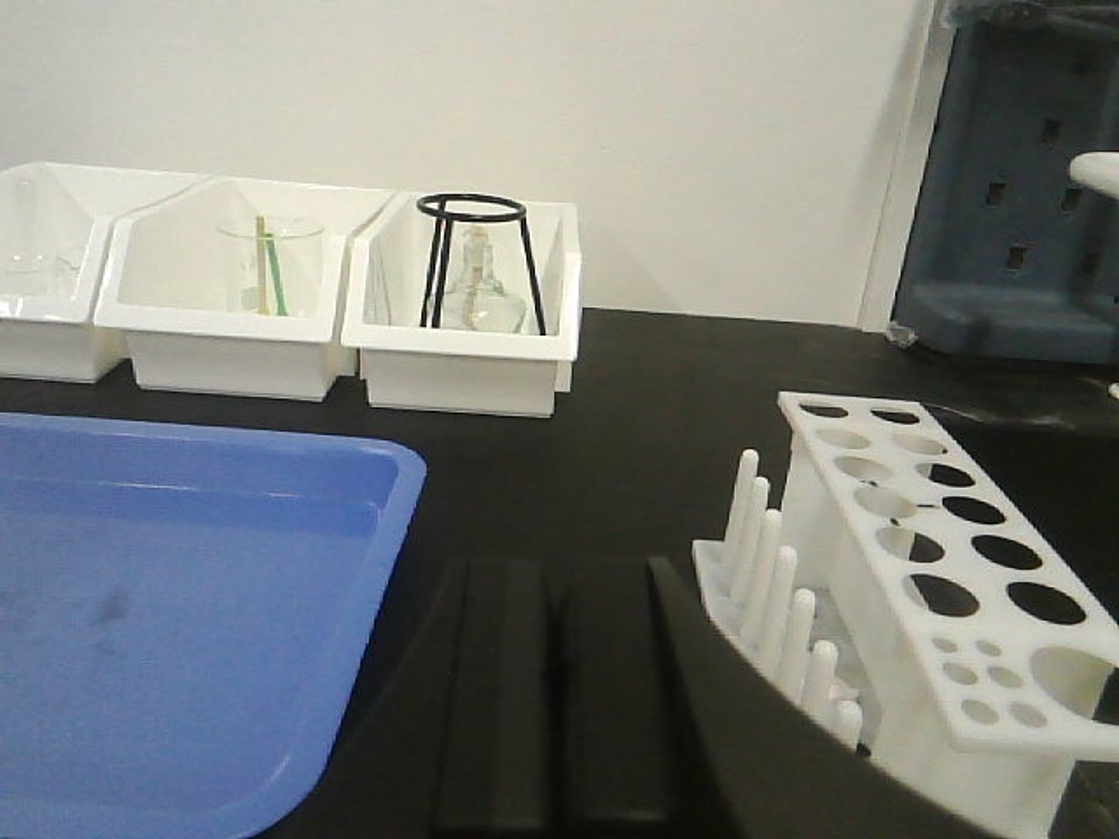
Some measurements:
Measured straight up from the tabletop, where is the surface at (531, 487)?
0.0 cm
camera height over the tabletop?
26.4 cm
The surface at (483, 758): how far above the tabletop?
20.4 cm
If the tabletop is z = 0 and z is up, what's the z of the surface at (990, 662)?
10.2 cm
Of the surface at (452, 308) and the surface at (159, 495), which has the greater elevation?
The surface at (452, 308)
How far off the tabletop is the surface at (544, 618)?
20.1 cm
